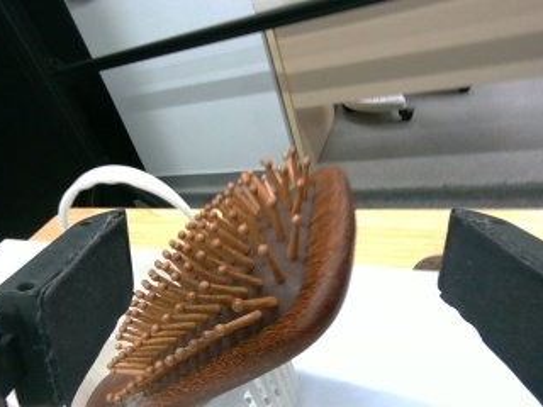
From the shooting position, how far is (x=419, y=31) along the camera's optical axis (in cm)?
110.1

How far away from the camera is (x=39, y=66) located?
1172 millimetres

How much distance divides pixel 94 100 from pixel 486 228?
1.42 metres

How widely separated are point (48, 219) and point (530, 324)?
1572 millimetres

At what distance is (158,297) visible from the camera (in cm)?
13.1

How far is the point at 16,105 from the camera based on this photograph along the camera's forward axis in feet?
4.01

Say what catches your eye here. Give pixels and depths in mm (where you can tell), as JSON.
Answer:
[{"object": "basket", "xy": [270, 392]}, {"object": "hairbrush", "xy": [260, 287], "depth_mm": 87}]

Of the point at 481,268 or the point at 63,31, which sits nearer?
the point at 481,268

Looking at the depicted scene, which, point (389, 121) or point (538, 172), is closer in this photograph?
point (538, 172)

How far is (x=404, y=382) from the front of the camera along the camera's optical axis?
0.22 meters

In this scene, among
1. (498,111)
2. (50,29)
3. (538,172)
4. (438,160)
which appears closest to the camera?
(50,29)

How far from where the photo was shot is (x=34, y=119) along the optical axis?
1.27 m

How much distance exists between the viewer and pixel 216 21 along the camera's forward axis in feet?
3.98

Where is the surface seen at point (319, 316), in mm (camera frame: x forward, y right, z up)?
(90, 12, -27)

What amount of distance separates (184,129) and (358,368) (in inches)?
56.62

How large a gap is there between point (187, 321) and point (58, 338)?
0.134ft

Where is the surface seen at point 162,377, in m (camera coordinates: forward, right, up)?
(0.111, -0.034, -0.053)

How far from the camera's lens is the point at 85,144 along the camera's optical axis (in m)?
1.32
